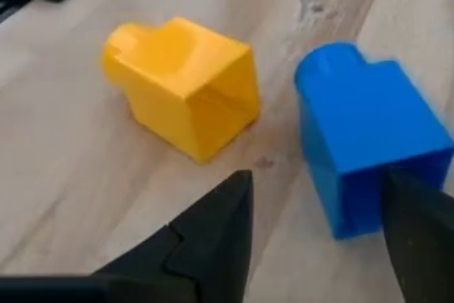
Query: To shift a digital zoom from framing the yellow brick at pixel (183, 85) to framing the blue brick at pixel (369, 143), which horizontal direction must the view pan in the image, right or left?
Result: right
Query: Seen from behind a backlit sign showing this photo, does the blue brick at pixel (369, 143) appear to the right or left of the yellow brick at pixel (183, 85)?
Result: left
